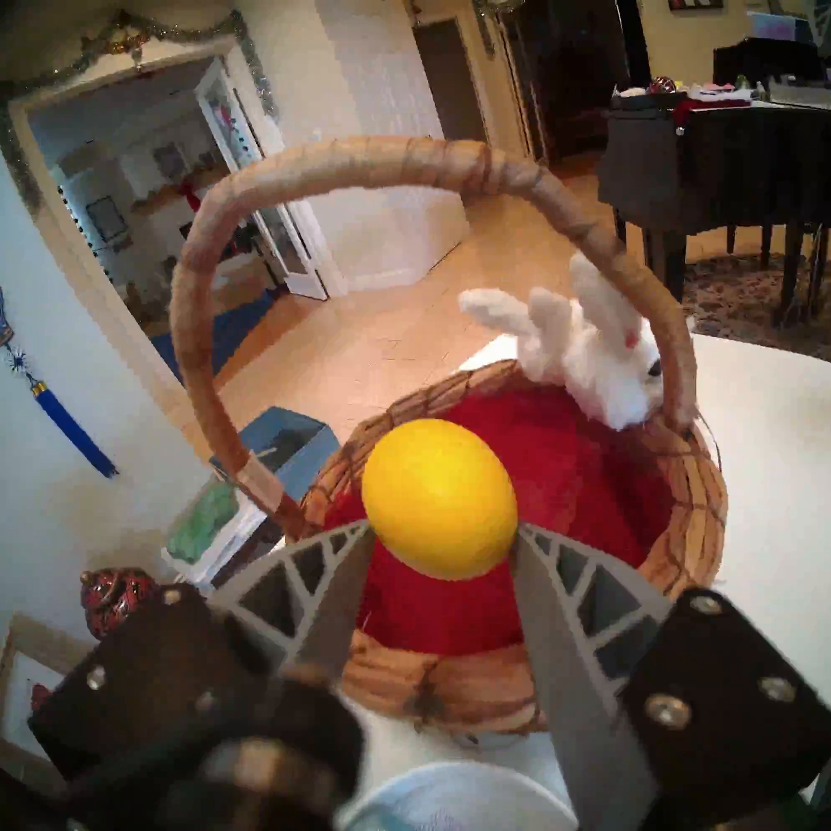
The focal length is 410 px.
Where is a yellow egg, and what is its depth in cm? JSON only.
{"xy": [440, 497], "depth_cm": 10.3}
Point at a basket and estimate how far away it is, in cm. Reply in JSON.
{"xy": [469, 693], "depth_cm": 13.8}
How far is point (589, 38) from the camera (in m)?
3.41
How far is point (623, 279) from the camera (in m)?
0.14
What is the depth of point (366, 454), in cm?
27.5
